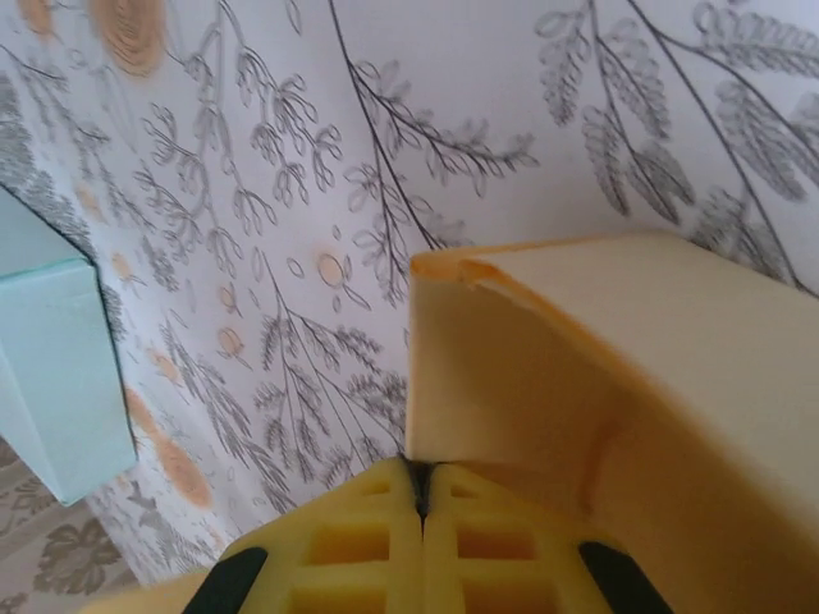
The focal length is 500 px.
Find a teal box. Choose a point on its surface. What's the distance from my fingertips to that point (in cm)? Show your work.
Where the fingertips would meet: at (423, 490), depth ≈ 9.4 cm
Teal box: at (64, 421), depth ≈ 24.5 cm
Forward = object depth − fingertip depth = 24.5 − 9.4 = 15.1 cm
Right of the fingertips ≈ -17.5 cm
Down from the fingertips ≈ 2.2 cm
Straight-line distance = √(forward² + right² + down²) = √(15.1² + (-17.5)² + 2.2²) = 23.2 cm
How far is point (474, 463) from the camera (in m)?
0.085
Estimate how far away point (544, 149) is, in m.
0.086
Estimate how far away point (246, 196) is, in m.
0.140
